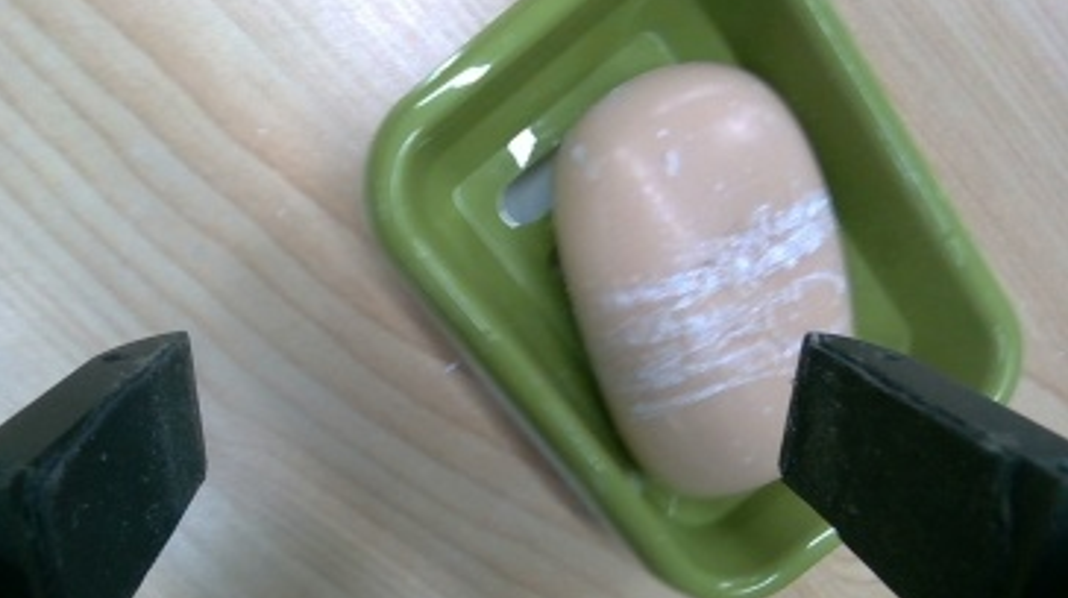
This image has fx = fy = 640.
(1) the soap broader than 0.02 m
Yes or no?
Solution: Yes
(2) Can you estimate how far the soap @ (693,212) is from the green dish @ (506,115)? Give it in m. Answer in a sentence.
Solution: The actual distance between the green dish @ (506,115) and the soap @ (693,212) is close to 0.046 m.
